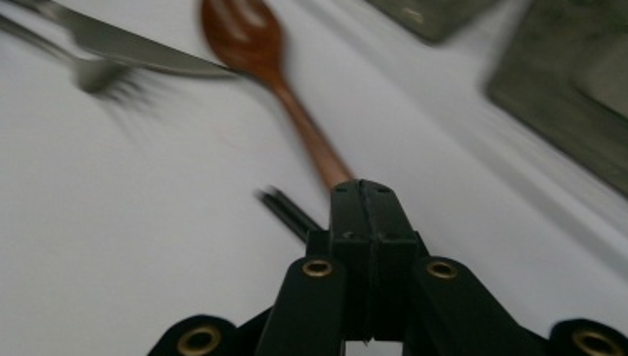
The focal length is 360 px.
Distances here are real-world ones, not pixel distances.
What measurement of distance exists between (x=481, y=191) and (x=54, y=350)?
0.579 ft

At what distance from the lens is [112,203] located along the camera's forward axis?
16.0 centimetres

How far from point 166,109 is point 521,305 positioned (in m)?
0.18

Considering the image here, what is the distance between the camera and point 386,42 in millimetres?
198

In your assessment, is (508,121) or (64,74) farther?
(64,74)

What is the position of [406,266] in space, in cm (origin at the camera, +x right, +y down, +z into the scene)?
(1.9, 1.8, 7.3)

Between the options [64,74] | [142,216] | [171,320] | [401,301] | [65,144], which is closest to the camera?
[401,301]

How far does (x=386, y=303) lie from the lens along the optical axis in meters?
0.07

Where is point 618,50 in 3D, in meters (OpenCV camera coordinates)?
(0.103, -0.043, 0.119)

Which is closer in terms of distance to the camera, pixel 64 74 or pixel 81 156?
pixel 81 156

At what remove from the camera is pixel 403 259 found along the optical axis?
73 mm

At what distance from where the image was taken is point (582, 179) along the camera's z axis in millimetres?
153

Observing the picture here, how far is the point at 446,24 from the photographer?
0.18 metres

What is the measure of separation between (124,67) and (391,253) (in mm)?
183

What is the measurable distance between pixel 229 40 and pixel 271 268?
0.12m

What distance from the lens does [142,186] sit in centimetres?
16.3

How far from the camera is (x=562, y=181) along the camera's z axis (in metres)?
0.15

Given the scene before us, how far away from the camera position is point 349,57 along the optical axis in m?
0.19

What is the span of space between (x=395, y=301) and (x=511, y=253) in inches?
3.52

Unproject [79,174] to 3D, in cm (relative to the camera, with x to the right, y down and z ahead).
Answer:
(-10.7, -0.2, 16.7)

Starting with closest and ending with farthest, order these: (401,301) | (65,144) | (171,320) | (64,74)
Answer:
(401,301)
(171,320)
(65,144)
(64,74)

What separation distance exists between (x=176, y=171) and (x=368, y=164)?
87 mm

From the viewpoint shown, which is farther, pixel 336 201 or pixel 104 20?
pixel 104 20
